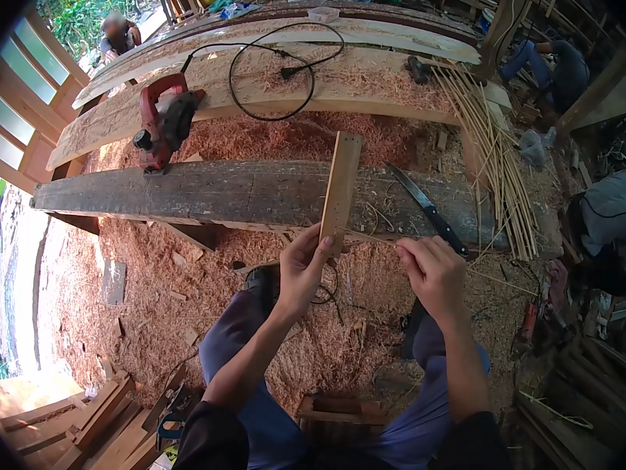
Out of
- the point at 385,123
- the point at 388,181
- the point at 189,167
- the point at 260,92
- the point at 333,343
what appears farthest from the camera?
the point at 385,123

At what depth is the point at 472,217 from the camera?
1.253 feet

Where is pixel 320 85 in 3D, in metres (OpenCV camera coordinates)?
(0.015, -0.358, 0.496)

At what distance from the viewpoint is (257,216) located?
0.41 meters

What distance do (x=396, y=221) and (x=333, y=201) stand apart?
0.13 m

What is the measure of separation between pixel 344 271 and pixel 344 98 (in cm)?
60.6

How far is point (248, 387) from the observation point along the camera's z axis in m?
0.33

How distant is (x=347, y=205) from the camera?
0.34 metres

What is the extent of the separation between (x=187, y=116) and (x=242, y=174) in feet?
0.75

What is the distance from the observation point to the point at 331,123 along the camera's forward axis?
96.0 centimetres

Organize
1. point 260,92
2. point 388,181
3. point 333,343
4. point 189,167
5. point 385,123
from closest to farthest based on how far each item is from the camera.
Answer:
point 388,181, point 189,167, point 260,92, point 333,343, point 385,123

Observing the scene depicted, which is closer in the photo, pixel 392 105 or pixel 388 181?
pixel 388 181

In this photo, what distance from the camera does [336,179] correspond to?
1.045 feet

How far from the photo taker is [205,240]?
0.86 metres

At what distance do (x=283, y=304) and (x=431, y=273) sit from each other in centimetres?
20.5

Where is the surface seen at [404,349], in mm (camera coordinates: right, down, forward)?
(353, 443, 807)

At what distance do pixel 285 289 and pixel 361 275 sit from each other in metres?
0.59

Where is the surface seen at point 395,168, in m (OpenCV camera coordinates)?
(0.150, -0.122, 0.410)

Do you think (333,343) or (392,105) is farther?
(333,343)

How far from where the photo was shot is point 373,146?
93.3 cm

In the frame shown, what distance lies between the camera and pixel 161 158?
0.43 metres

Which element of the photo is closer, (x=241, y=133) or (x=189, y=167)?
(x=189, y=167)

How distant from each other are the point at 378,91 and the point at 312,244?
408mm
